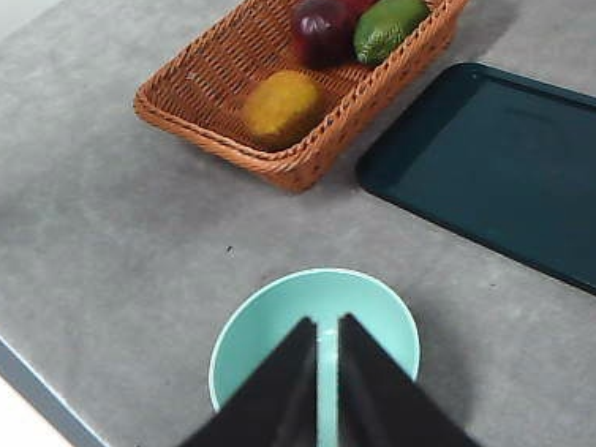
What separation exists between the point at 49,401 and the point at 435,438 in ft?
1.526

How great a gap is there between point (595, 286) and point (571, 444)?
0.101 metres

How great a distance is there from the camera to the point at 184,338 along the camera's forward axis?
502mm

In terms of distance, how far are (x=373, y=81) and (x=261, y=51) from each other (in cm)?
16.6

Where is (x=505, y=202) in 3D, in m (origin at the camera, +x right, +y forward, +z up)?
(0.147, 0.502, 0.015)

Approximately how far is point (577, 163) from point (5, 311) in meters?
0.441

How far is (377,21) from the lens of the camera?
59.0 cm

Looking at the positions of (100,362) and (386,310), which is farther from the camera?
(100,362)

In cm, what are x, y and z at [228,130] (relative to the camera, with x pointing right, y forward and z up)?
(-6.1, 62.5, 8.2)

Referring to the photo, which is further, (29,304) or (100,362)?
(29,304)

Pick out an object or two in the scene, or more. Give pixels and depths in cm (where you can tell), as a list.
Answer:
- basket (209, 114): 63.9 cm
- yellow-brown fruit (279, 105): 55.3 cm
- bowl (271, 329)
- desk (90, 220): 60.5 cm

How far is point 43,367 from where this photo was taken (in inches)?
20.33

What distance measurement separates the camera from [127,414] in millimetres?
475

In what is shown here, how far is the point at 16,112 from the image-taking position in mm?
738

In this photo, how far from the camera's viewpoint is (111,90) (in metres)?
0.723

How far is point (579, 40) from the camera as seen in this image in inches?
23.57

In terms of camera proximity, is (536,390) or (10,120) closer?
(536,390)

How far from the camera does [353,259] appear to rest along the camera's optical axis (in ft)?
1.671
